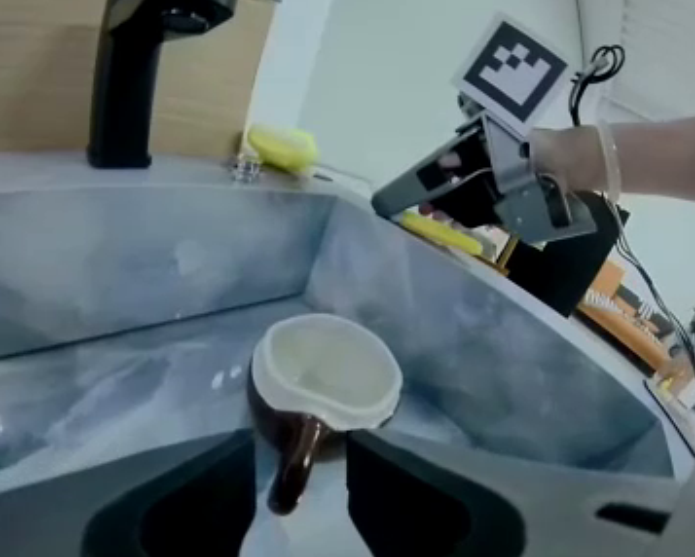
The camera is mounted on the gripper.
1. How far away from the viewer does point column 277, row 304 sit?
12.8 in.
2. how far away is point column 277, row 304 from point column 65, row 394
8.8 in.
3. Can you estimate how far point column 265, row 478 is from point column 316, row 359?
3.7 in.
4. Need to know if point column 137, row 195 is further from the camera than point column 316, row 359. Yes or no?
No.
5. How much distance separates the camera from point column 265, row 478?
6.2 in.
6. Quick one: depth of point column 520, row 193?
7.9 in.
